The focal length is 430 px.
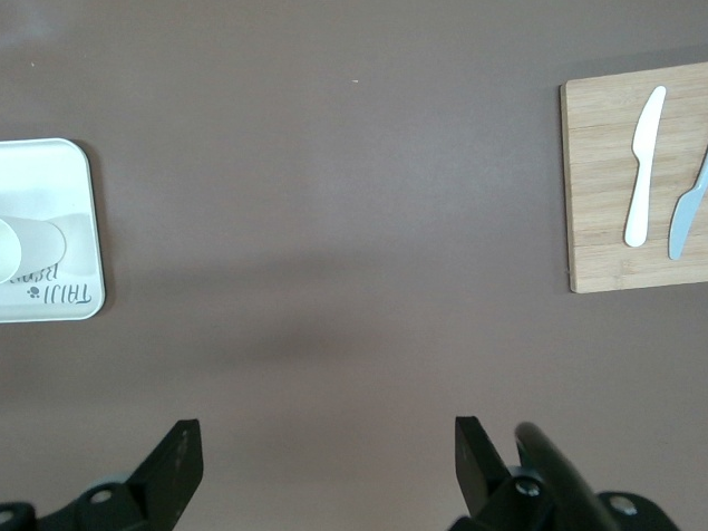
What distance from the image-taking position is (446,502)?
0.552 m

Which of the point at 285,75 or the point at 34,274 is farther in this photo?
the point at 34,274

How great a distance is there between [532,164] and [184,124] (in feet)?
1.341

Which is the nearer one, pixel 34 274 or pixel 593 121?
pixel 593 121

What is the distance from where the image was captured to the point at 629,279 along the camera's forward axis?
491 mm

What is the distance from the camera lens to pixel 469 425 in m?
0.138

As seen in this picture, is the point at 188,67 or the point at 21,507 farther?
the point at 188,67

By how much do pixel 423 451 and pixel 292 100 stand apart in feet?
1.501

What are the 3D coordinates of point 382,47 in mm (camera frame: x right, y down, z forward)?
(33, -247, 487)

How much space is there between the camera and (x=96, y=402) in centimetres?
55.9

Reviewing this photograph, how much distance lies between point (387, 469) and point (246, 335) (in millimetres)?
249

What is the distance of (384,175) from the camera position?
1.656 ft

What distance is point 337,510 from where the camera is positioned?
56.1 cm

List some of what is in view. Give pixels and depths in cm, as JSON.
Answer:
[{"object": "wooden cutting board", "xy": [599, 221], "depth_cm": 48.5}, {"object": "cream bear tray", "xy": [52, 176], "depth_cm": 52.0}]

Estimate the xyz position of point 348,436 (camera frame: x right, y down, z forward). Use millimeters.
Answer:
(-7, 218, 548)

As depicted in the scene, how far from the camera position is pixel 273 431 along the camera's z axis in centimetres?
55.2

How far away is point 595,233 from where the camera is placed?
487 millimetres

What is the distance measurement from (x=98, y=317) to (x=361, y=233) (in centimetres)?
35.0
